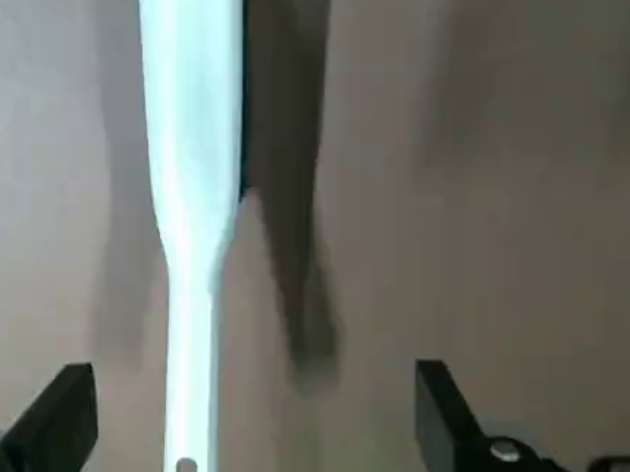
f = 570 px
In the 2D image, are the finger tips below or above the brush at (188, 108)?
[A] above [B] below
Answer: B
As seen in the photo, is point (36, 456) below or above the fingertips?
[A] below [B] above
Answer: A
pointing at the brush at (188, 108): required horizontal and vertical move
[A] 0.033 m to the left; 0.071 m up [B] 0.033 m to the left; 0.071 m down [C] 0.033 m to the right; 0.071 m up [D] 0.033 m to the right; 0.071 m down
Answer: A
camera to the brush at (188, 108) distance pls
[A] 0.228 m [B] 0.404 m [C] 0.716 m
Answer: A
